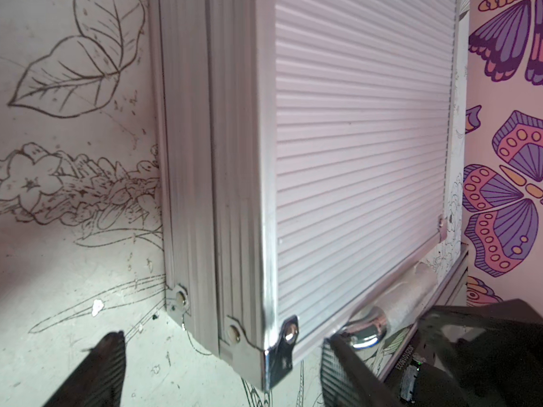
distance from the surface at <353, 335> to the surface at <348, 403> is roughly 2.7 inches
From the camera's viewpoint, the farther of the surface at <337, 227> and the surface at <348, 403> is the surface at <337, 227>.
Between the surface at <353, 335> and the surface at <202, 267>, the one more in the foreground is the surface at <202, 267>.
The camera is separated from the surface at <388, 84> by 6.4 inches.
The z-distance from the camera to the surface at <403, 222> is 7.7 inches.
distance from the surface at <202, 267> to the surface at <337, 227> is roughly 2.3 inches
